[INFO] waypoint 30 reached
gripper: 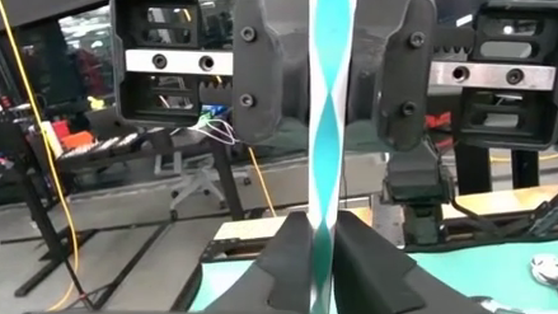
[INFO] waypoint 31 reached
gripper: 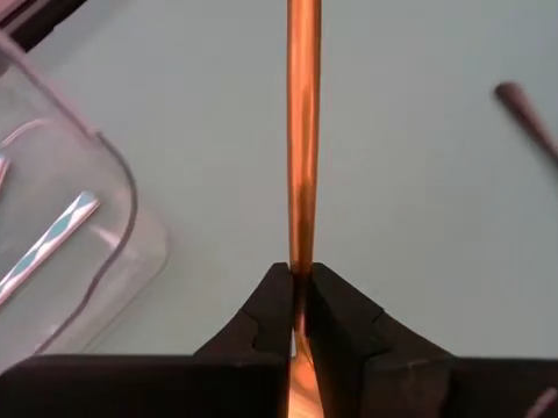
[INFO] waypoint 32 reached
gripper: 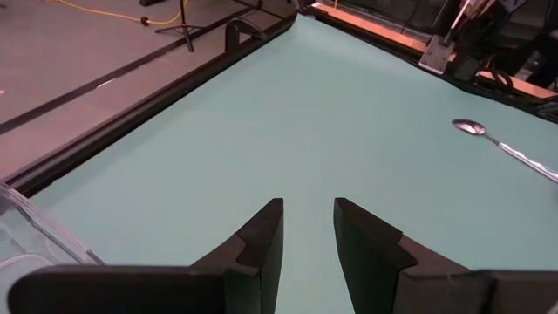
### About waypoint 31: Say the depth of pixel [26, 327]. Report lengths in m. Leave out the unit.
0.23

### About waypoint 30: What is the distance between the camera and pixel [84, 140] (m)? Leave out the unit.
2.36

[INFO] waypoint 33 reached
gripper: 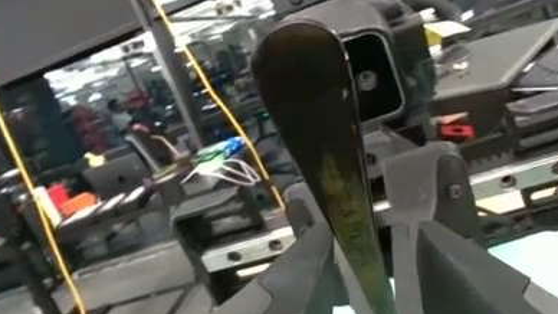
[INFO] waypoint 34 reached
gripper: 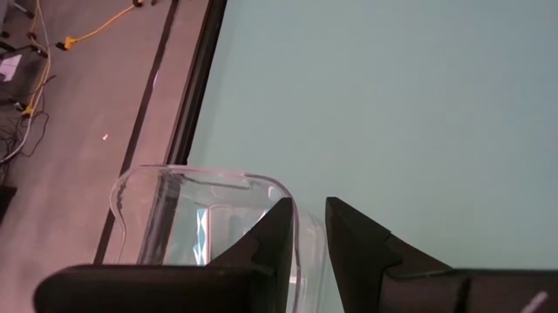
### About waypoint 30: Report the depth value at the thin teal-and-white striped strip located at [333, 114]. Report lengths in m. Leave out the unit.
0.09

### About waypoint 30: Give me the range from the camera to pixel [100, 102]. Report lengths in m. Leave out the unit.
2.43

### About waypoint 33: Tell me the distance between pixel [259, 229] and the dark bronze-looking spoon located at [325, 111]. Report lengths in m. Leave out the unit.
0.13

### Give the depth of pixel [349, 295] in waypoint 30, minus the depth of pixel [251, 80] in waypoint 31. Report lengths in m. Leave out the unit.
-0.19

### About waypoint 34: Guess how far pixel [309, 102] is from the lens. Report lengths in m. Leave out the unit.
0.31

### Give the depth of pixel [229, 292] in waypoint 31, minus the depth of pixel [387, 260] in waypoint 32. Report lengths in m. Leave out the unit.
0.18

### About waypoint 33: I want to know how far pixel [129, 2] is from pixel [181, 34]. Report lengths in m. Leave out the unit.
0.39

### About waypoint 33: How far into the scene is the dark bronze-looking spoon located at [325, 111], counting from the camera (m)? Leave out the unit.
0.09

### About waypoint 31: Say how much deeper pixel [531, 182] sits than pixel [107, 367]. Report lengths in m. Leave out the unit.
0.23

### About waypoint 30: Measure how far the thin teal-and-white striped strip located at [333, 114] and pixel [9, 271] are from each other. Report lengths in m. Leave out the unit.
3.42

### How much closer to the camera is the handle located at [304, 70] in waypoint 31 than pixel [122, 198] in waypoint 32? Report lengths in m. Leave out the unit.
0.21

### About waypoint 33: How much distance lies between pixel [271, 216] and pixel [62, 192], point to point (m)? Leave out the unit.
2.72

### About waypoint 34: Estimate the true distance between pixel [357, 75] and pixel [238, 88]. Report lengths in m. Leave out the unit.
0.15

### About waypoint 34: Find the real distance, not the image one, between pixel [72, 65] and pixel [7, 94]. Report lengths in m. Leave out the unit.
0.71

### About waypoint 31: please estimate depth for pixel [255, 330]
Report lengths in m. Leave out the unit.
0.07

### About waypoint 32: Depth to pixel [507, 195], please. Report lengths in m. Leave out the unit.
0.39

